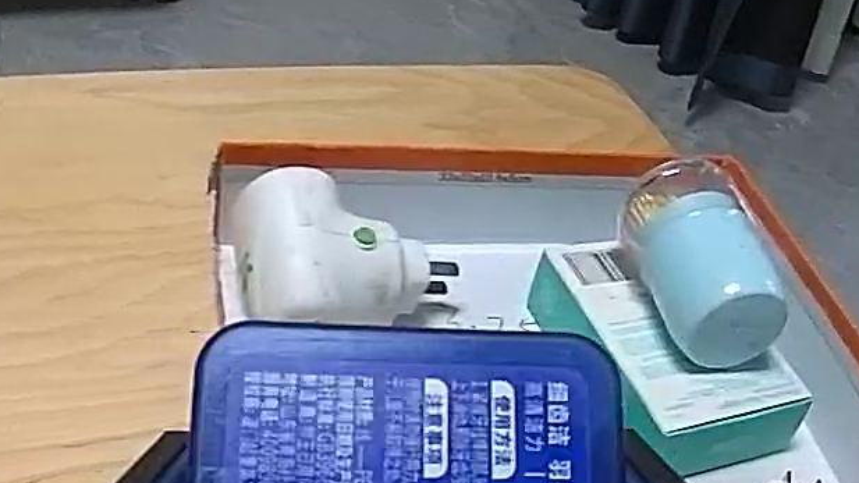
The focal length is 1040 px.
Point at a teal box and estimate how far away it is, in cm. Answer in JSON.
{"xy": [703, 421], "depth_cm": 33.2}
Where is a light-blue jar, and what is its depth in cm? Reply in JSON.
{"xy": [696, 251], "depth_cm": 35.1}
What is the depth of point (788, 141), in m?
1.41
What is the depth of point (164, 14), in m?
1.40
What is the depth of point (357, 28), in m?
1.45
